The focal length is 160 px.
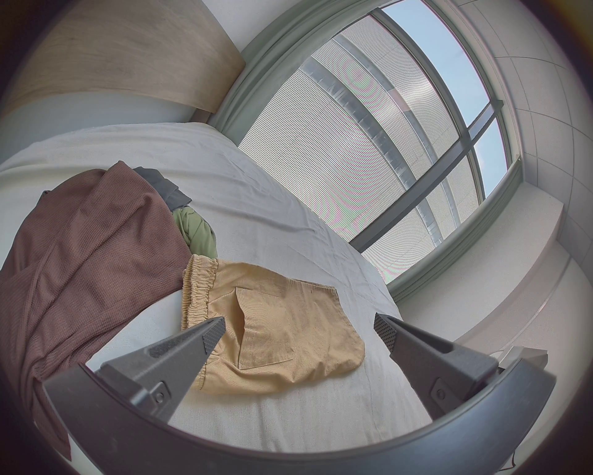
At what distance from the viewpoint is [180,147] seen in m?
0.444

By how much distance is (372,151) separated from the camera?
109.6cm

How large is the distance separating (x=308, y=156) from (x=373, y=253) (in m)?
1.095

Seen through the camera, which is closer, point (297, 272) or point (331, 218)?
point (297, 272)

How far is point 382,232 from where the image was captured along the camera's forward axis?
1.363 metres

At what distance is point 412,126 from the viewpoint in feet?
3.199

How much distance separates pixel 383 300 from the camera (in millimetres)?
976

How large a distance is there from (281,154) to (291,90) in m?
0.475

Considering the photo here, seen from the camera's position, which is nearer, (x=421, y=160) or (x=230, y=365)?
(x=230, y=365)

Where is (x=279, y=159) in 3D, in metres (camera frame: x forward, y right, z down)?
(1.102, -0.128, -0.581)

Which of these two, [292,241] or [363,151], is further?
[363,151]

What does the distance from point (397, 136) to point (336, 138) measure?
1.764 feet

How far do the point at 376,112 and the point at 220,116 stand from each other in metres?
1.114

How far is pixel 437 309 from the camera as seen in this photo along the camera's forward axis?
1356 millimetres

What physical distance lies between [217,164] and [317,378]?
0.742 meters

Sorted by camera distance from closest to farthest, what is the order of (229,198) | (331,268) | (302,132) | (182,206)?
1. (182,206)
2. (229,198)
3. (331,268)
4. (302,132)

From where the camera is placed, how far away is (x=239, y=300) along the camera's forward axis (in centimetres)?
22.0

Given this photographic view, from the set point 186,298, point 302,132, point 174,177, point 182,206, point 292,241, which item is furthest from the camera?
point 302,132

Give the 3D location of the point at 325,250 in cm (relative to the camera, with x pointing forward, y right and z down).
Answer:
(78.6, 14.2, 6.4)

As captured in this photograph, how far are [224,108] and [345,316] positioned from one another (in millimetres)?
1285

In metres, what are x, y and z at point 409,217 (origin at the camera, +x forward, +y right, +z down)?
(1.301, 1.054, -0.195)

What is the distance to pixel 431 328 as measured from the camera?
1292 mm

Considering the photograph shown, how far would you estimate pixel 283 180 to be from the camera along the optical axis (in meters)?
1.182
